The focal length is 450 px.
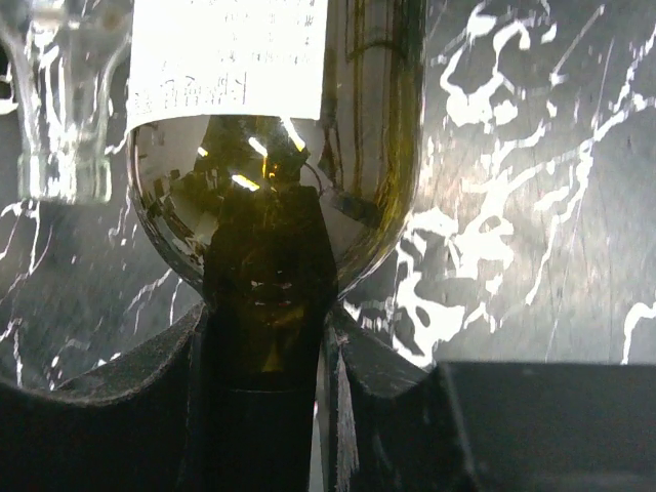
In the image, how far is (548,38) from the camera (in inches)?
6.54

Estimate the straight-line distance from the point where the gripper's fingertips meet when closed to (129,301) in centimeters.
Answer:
9.0

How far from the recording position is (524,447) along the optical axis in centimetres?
3.2

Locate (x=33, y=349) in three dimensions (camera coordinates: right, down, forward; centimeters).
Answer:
(-14.9, 5.2, 21.1)

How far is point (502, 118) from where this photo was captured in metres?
0.170

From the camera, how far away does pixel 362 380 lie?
7.6 centimetres

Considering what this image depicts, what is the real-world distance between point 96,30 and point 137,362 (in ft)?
0.405

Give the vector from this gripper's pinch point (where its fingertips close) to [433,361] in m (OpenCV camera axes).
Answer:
(0.061, 0.026, 0.029)

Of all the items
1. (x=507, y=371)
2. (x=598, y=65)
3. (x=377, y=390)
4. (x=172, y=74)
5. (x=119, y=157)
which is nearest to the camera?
(x=507, y=371)

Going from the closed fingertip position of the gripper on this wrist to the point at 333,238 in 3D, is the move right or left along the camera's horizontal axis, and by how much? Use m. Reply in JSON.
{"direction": "right", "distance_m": 0.021}

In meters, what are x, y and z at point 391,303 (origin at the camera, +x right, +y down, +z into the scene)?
(0.025, 0.023, 0.179)

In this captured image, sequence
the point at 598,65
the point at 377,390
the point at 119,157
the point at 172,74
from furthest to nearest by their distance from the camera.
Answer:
1. the point at 119,157
2. the point at 598,65
3. the point at 172,74
4. the point at 377,390

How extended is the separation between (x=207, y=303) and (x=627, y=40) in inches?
6.58

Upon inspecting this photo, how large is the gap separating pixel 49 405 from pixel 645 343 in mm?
187

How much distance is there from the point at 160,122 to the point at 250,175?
2.3 centimetres

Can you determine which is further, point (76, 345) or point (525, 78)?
point (76, 345)

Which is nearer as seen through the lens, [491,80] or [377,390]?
[377,390]

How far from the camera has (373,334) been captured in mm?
181

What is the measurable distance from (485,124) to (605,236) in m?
0.058

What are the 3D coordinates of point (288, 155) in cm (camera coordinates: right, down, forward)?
(-0.8, -1.8, 8.9)

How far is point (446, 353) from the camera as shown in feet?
0.578

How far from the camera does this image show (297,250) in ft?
0.322

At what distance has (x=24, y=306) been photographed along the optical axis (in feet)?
0.692

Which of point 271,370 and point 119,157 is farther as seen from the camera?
point 119,157

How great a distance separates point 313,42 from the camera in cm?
8.5

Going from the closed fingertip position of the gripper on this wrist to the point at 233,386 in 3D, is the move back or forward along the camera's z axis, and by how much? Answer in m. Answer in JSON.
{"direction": "back", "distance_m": 0.039}

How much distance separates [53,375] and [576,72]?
26.2 cm
